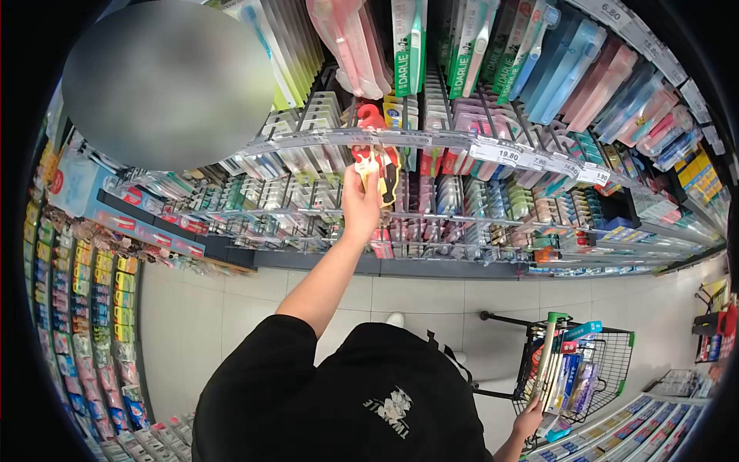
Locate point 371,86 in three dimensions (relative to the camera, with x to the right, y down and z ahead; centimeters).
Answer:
(-2.3, -22.4, 29.4)

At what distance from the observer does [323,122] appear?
36.8 centimetres

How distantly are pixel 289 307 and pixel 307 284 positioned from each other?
56 mm

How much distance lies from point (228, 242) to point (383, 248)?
3.119 ft

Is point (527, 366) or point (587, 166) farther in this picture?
point (527, 366)

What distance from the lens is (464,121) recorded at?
0.374 m

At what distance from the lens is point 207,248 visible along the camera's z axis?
1.051 m

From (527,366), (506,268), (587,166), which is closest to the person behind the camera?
(587,166)

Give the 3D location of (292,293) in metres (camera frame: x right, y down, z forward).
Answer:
(-0.171, 0.098, 0.396)

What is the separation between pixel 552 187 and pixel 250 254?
5.459ft

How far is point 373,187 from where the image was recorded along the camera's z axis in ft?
1.417

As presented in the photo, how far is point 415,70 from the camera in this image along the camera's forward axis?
248 mm

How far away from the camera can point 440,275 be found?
1472 mm

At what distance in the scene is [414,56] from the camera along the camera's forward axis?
0.224 meters

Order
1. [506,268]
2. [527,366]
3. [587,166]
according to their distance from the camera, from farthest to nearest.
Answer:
[506,268] > [527,366] > [587,166]

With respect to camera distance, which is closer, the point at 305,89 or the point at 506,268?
the point at 305,89

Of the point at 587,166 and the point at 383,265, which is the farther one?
the point at 383,265

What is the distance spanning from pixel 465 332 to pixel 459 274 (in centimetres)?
39.6

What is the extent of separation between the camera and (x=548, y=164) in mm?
303

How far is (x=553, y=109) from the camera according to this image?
259mm

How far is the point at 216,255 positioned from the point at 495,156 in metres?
1.454

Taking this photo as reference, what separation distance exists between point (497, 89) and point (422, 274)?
1.275 metres

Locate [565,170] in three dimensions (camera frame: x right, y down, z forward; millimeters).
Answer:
(306, -117, 306)
